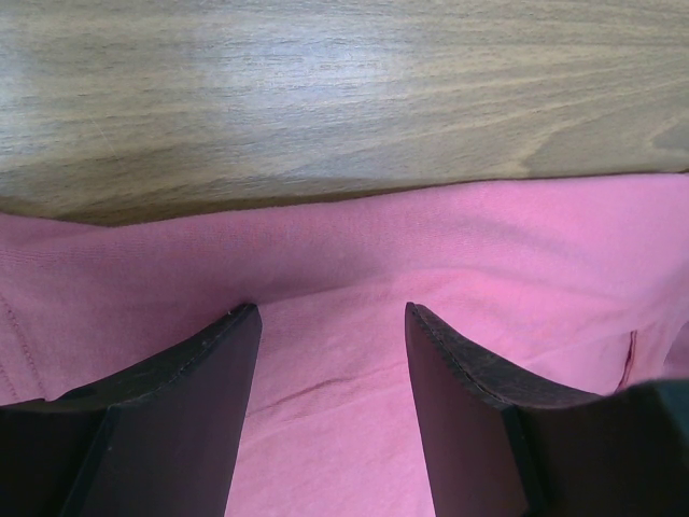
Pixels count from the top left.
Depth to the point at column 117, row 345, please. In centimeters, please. approximately 13.7 cm
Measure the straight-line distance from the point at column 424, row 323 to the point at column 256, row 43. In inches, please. approximately 3.6 in
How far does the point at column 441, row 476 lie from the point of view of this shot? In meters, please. approximately 0.095 m
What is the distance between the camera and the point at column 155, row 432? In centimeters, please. approximately 7.0 cm
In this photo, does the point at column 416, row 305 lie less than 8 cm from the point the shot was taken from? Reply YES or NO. NO
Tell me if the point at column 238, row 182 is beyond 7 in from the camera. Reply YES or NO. NO
